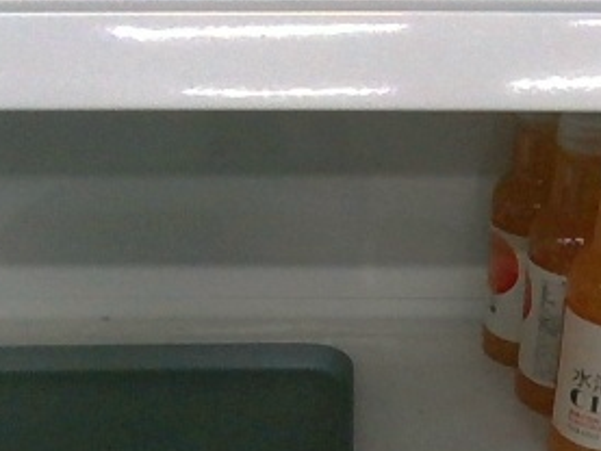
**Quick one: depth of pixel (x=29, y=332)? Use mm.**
693 mm or so.

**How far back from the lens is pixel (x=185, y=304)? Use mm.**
Depth: 694 mm.

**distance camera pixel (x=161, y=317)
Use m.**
It's 0.698 m away.

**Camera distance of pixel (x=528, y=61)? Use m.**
Around 0.253 m.

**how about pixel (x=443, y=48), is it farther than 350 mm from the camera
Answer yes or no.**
no

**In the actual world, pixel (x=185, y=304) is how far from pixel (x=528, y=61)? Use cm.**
It comes to 48.0 cm.

